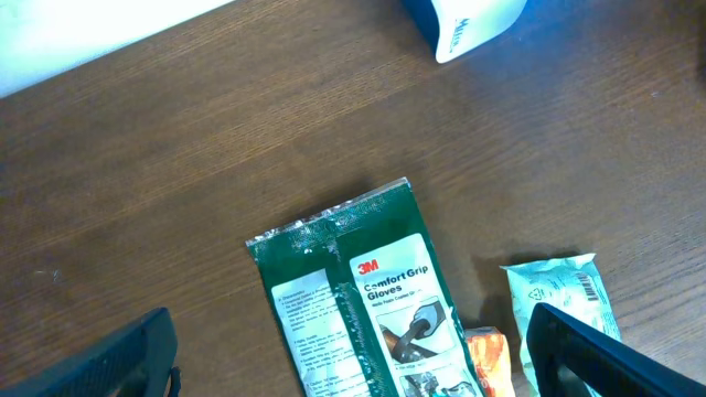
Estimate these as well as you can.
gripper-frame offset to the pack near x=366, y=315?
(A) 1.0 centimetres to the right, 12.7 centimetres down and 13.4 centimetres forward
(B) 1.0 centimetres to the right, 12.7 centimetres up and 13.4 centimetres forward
A
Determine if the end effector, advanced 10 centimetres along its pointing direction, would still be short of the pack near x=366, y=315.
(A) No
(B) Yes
B
